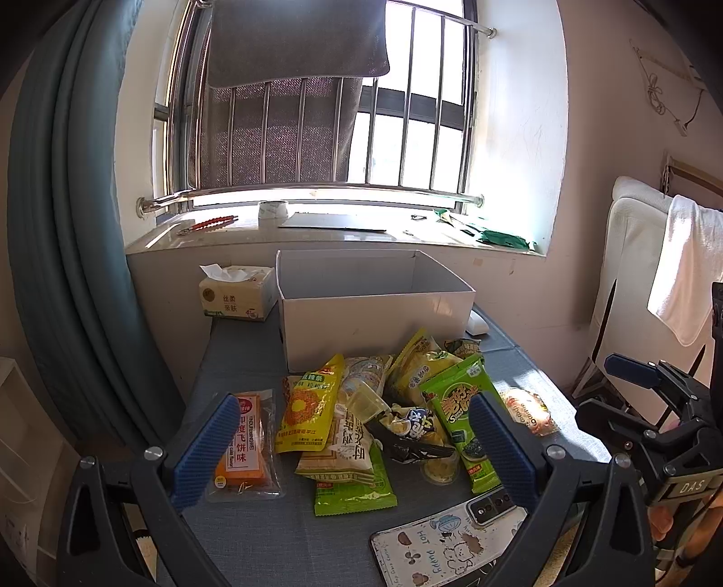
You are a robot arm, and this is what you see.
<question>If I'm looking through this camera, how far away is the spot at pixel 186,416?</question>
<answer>approximately 11.6 in</answer>
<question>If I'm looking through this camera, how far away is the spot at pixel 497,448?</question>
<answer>approximately 3.2 in</answer>
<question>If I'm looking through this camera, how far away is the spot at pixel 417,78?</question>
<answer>approximately 29.8 in</answer>
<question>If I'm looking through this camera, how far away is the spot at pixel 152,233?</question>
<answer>approximately 25.8 in</answer>
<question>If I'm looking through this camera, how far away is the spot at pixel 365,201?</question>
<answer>approximately 41.5 in</answer>
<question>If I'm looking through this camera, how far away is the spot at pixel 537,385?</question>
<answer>approximately 15.2 in</answer>
